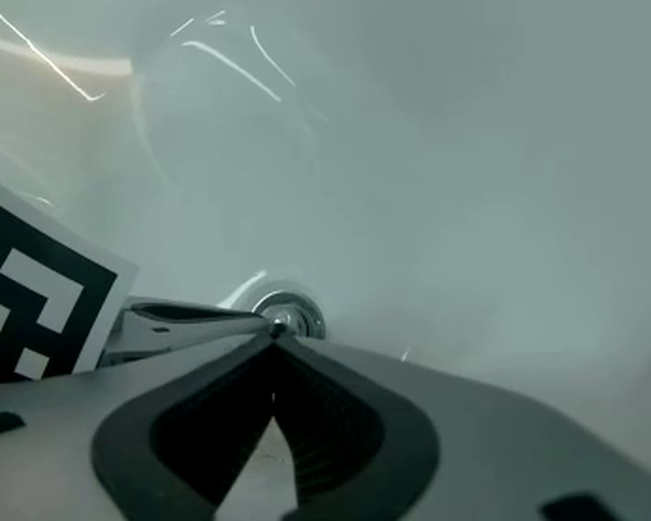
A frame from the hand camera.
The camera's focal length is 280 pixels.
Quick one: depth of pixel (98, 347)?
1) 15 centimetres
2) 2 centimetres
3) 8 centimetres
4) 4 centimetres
3)
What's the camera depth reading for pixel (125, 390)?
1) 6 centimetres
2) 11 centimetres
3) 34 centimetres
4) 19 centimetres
1)
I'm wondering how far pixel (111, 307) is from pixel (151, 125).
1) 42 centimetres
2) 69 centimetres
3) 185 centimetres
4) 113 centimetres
1)
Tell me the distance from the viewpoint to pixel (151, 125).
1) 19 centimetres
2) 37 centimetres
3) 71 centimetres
2)
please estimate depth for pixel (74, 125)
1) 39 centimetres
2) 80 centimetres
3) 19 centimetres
1)
